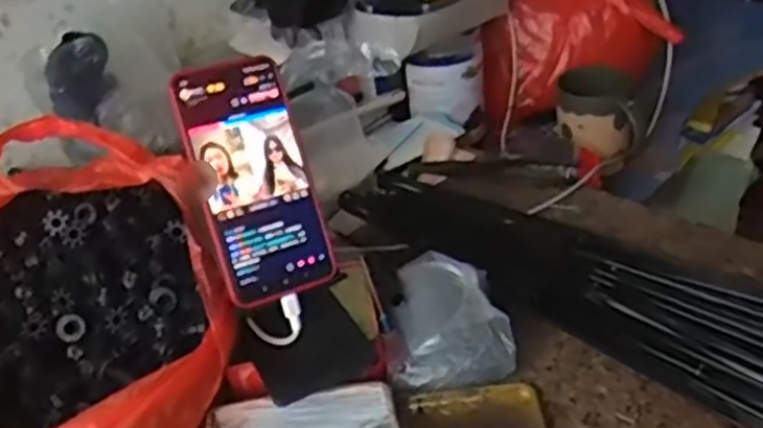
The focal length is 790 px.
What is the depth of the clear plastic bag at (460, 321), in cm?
61.0
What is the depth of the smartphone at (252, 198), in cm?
53.7
